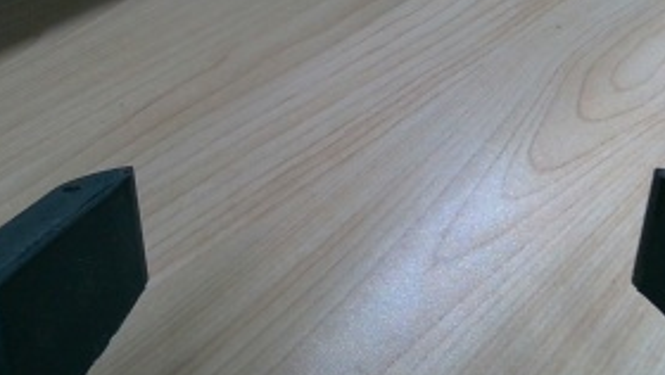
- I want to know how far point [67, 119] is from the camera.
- 13.8cm.
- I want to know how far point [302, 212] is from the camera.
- 10.9cm.
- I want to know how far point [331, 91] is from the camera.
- 13.5cm.
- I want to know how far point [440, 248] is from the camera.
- 10.0cm.
